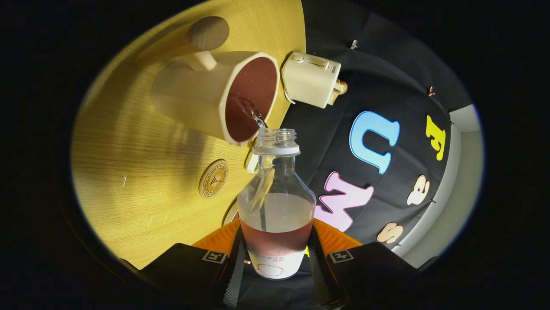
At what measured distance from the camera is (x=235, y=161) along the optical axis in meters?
0.33

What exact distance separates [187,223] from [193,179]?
0.10 m

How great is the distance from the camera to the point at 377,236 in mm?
615

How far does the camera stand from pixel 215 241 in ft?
0.28

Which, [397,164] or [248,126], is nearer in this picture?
[248,126]

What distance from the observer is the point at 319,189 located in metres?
0.67

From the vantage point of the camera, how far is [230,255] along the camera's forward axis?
6.8cm

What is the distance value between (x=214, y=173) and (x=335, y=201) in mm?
634

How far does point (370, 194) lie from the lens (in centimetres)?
62.6

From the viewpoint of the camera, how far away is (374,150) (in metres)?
0.63

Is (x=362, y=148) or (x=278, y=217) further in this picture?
(x=362, y=148)

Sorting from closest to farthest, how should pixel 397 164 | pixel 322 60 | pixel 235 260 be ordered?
pixel 235 260 < pixel 322 60 < pixel 397 164

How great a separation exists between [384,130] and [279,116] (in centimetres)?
58.7

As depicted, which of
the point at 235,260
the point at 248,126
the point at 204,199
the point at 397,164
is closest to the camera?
the point at 235,260

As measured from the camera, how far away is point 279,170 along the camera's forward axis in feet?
0.31

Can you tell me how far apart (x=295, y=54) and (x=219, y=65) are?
426 millimetres

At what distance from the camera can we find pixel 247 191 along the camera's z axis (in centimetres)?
9.8

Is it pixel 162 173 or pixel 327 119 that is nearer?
pixel 162 173

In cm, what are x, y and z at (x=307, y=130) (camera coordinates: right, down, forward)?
(15.9, -14.2, 68.1)

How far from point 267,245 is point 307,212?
4.4cm

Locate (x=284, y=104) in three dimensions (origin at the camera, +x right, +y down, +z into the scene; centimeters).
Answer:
(3.9, -25.6, 59.1)

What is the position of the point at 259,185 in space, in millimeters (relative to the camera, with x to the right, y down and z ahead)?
(-11, 24, 95)

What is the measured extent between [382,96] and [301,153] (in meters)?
0.67
